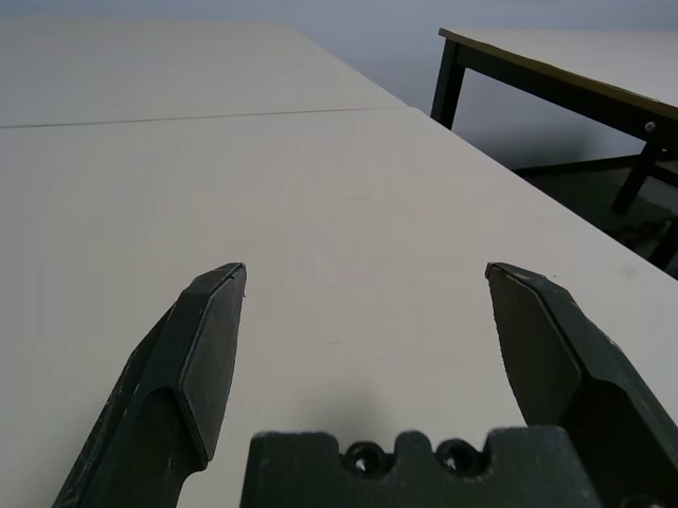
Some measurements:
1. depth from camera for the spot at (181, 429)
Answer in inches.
3.2 in
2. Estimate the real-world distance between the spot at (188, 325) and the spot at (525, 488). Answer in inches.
2.6 in
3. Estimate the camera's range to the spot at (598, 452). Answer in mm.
77 mm
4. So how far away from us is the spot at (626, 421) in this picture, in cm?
7.1 cm
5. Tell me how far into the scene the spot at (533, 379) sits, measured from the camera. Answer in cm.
9.4 cm
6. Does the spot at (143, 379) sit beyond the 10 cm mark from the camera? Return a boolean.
False
